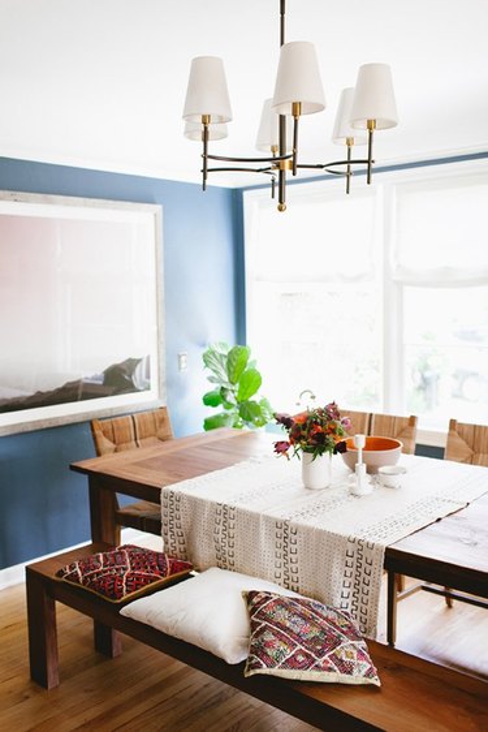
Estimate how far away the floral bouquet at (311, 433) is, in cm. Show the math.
Opposite edges: (275, 422), (348, 422)
Real size ≈ 27.6 cm
Size in pixels = 348 - 275 = 73 px
Focal length ≈ 710 px
Distance = focal length × real size / size in pixels = 710 × 27.6 / 73 = 268.4 cm
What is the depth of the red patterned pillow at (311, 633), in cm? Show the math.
Opposite edges: (244, 666), (379, 678)
Real size ≈ 38.1 cm
Size in pixels = √((379 - 244)² + (678 - 666)²) = 136 px
Distance = focal length × real size / size in pixels = 710 × 38.1 / 136 = 198.9 cm
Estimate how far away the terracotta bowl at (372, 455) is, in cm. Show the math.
Opposite edges: (343, 453), (400, 456)
Real size ≈ 23.4 cm
Size in pixels = √((400 - 343)² + (456 - 453)²) = 57 px
Distance = focal length × real size / size in pixels = 710 × 23.4 / 57 = 291.5 cm
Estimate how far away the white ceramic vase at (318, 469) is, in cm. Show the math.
Opposite edges: (317, 455), (317, 490)
Real size ≈ 13.6 cm
Size in pixels = 490 - 455 = 35 px
Distance = focal length × real size / size in pixels = 710 × 13.6 / 35 = 275.9 cm
